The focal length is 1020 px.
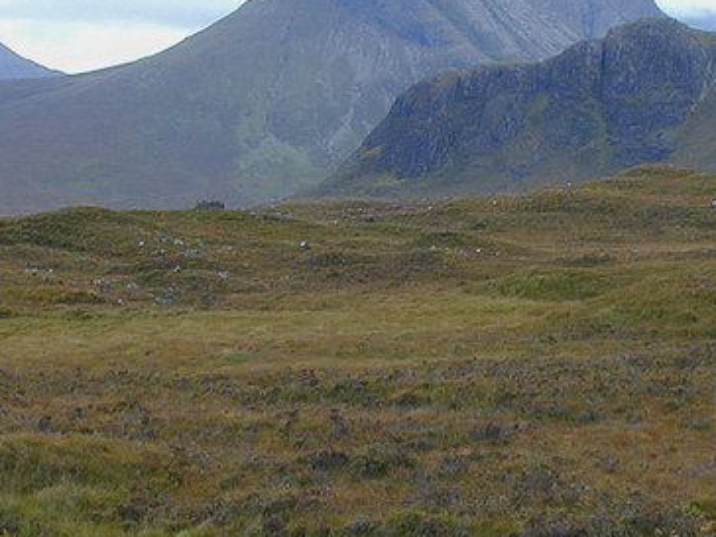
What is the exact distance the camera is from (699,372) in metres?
37.7

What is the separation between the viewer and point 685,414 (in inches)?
1278

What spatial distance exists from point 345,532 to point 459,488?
12.1 feet

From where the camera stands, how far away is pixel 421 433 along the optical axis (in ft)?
104

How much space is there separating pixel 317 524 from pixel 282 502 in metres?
1.57

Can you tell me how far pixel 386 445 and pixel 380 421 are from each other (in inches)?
126

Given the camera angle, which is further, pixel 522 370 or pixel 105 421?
pixel 522 370

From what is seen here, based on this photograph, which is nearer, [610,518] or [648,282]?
[610,518]

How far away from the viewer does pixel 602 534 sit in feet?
70.7

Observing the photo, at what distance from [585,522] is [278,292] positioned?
57.4 m

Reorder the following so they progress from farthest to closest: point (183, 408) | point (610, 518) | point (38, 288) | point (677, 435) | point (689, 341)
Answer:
point (38, 288) > point (689, 341) > point (183, 408) > point (677, 435) > point (610, 518)

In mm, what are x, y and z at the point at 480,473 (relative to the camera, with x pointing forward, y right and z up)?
(27168, 3292, -5478)

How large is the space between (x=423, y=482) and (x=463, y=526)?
358 cm

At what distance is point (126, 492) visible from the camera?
27146 mm

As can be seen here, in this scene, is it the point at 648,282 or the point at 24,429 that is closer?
the point at 24,429

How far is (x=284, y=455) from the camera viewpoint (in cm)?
3023

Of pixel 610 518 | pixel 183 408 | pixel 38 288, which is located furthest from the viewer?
pixel 38 288

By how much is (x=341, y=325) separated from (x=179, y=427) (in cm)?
2681

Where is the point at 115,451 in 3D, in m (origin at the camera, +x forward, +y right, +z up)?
(29.34, -6.85, -5.18)

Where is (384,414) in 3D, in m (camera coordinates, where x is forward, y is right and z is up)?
(34.98, 0.92, -4.99)

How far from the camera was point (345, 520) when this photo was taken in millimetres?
24172

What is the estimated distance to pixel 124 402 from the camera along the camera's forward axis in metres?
38.6

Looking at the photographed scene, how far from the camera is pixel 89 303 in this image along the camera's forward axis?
72.7m
